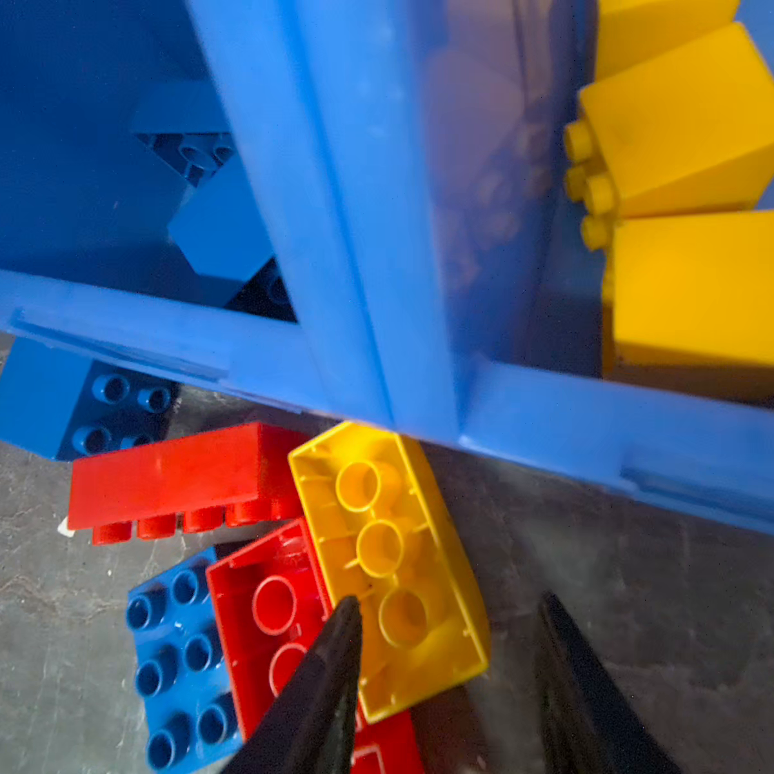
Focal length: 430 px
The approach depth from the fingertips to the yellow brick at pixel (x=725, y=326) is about 2 centimetres.
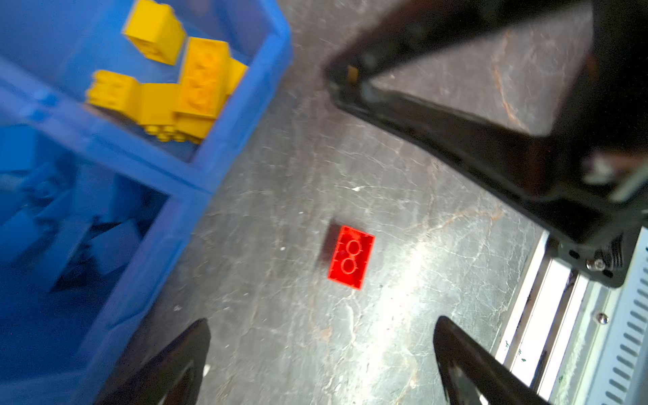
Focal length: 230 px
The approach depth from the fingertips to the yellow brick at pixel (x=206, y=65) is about 16 centimetres.
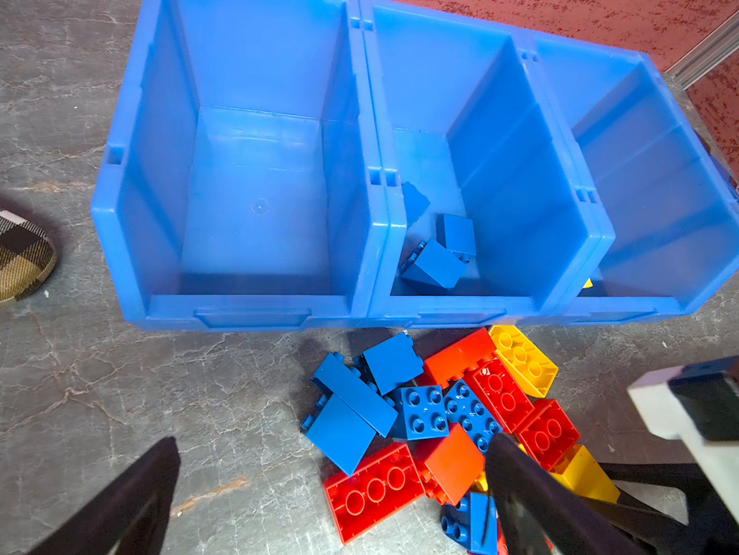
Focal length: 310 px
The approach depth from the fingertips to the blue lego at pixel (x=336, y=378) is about 10 centimetres.
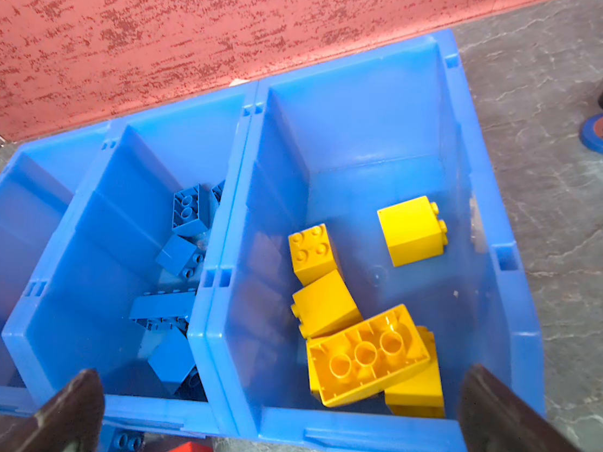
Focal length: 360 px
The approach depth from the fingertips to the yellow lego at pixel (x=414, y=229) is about 17 centimetres.
